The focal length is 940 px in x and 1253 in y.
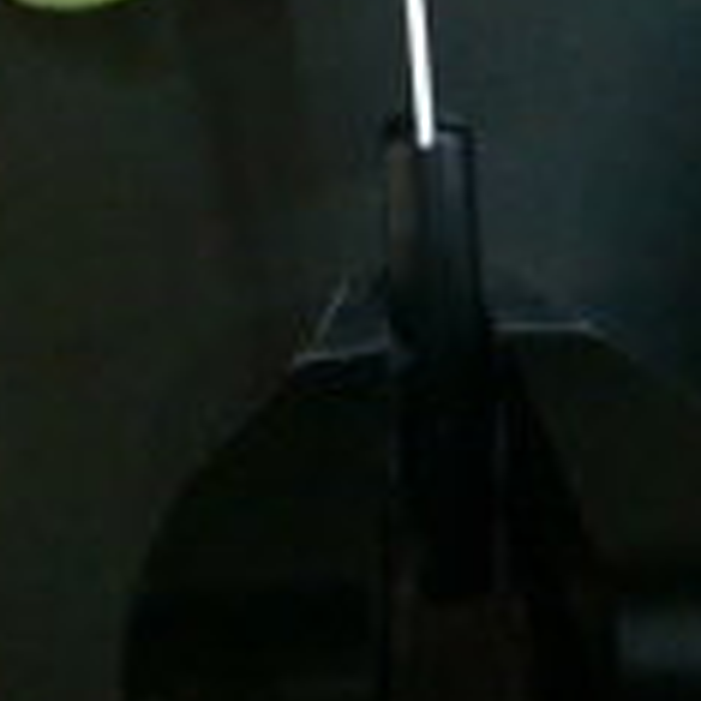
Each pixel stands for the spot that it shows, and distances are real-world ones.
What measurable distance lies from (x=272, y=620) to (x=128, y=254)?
189 millimetres

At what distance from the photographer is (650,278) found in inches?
9.38

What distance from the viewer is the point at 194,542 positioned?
0.275 feet

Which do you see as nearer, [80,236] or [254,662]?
[254,662]

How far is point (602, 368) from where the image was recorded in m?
0.104

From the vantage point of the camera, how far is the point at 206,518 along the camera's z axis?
8.7 cm

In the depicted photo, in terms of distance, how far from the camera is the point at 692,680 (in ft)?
0.241

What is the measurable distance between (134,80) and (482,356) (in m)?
0.154

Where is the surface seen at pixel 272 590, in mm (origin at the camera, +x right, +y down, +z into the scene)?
(-6, 14, 78)

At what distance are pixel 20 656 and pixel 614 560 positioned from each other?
0.788 feet

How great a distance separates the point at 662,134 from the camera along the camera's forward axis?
0.754 ft

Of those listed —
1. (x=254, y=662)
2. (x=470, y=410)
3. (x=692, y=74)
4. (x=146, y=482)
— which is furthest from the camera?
(x=146, y=482)

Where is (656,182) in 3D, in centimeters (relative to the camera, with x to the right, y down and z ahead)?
(7.7, -3.2, 23.3)

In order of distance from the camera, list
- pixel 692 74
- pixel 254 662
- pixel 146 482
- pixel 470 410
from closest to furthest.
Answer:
pixel 254 662, pixel 470 410, pixel 692 74, pixel 146 482

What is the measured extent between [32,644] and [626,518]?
0.771 ft

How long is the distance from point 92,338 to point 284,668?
0.198 m

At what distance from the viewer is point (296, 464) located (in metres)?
0.094

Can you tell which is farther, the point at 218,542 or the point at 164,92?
the point at 164,92

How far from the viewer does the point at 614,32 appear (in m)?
0.226

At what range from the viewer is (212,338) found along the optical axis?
0.257m

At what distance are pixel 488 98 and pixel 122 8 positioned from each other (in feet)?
0.314

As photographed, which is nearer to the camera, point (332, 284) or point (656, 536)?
point (656, 536)

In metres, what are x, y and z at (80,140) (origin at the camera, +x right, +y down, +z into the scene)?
(-0.071, -0.042, 0.249)
